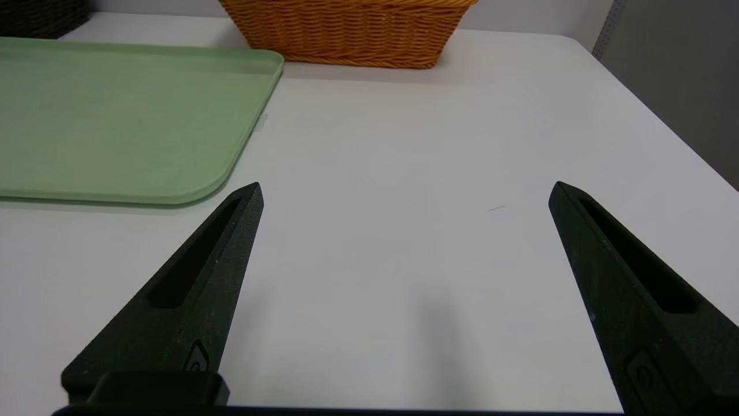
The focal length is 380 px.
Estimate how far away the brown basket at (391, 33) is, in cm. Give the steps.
Real size ≈ 23.9 cm
Edge pixels: (242, 34), (451, 34)
Apparent size = 451 - 242 = 209 px
Depth = focal length * real size / apparent size = 380 * 23.9 / 209 = 43.5 cm
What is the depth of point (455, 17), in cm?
39.1
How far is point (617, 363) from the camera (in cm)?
8.3
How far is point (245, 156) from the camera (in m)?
0.31
